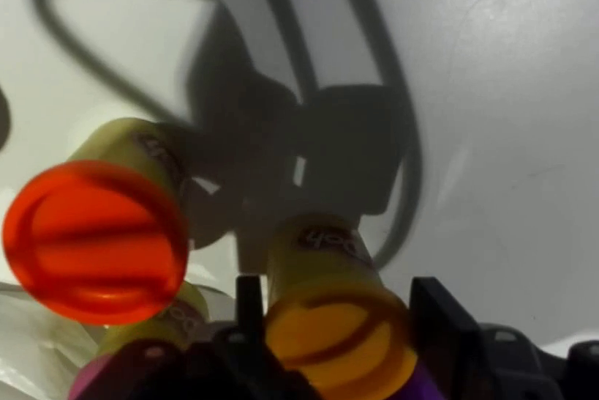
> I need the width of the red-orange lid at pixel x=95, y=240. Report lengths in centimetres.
about 5.0cm
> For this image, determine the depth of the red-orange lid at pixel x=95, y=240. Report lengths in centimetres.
about 15.0cm
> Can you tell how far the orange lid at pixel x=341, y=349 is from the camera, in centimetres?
about 16.3cm
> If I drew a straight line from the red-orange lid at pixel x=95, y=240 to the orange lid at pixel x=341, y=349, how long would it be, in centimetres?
about 8.0cm
